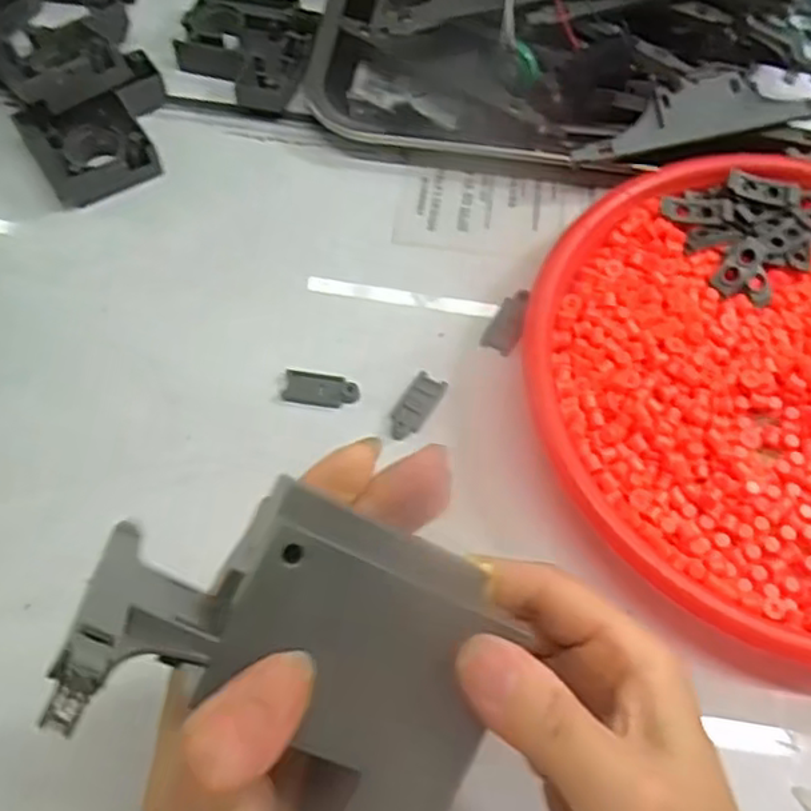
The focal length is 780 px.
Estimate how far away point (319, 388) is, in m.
0.366
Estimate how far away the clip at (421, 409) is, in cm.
36.6
